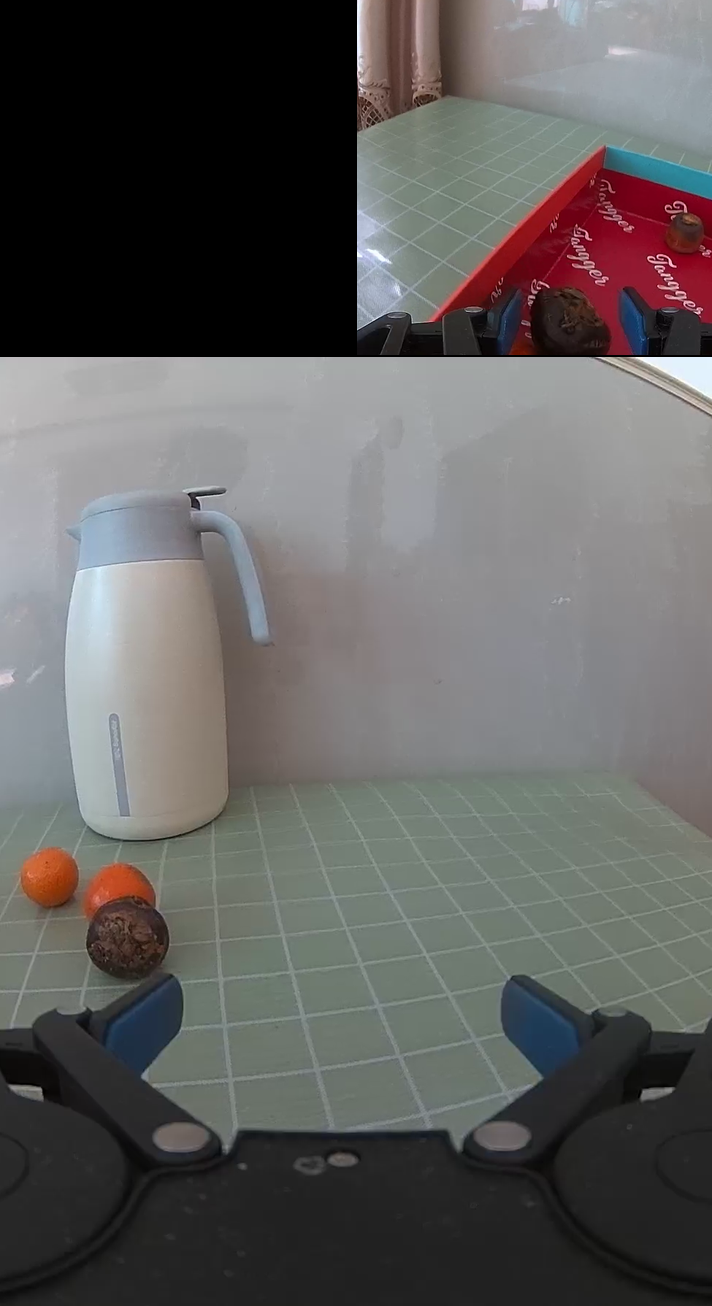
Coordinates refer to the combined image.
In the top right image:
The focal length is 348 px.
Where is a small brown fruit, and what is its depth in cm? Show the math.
Location: (685, 231)
Edge pixels: (678, 253), (693, 214)
Span in the image = sqrt((693 - 678)^2 + (253 - 214)^2) = 42 px
True span: about 3.3 cm
Depth = focal length * true span / span in the image = 348 * 3.3 / 42 = 27.3 cm
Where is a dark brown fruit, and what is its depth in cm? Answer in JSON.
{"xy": [569, 327], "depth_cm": 15.9}
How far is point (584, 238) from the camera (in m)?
0.27
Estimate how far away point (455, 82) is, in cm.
63.1
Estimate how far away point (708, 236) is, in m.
0.29
